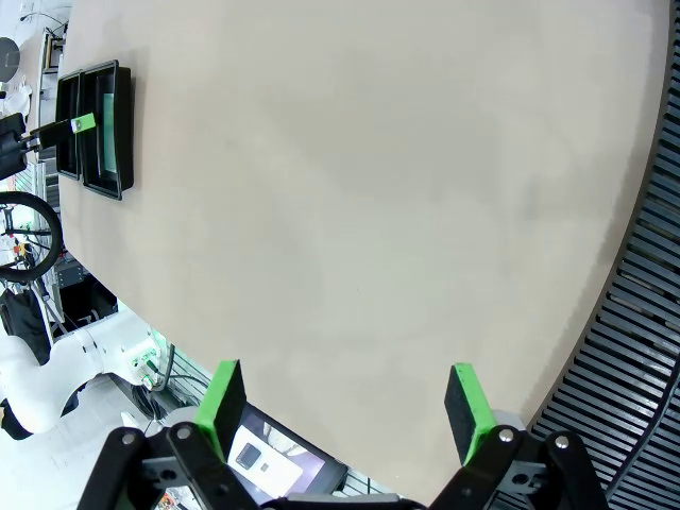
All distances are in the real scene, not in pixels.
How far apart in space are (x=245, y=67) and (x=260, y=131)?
6.6 cm

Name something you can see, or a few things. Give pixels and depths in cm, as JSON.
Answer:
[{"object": "long ribbed rack", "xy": [638, 352], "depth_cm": 18.2}]

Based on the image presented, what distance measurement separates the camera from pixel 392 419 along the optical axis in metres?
0.324

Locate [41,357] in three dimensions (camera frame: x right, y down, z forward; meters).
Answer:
(-1.532, 0.475, 1.481)

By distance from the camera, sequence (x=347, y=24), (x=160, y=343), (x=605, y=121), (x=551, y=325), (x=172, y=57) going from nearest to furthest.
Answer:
(x=605, y=121), (x=551, y=325), (x=347, y=24), (x=172, y=57), (x=160, y=343)

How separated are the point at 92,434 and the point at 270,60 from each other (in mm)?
3564

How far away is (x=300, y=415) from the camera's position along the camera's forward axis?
1.286 feet

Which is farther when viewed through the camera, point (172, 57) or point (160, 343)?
point (160, 343)

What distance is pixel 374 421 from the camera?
1.102 feet

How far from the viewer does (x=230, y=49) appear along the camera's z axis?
0.317 meters

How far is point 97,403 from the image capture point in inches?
115.17

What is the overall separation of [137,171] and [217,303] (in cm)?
21.8

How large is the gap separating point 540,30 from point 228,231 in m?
0.327

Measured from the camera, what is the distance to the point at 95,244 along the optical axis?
59.9 centimetres

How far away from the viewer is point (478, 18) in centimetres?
20.1

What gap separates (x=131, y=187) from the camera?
1.539ft

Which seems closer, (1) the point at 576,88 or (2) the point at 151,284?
(1) the point at 576,88

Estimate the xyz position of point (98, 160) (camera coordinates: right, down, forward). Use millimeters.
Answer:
(-387, -167, 506)
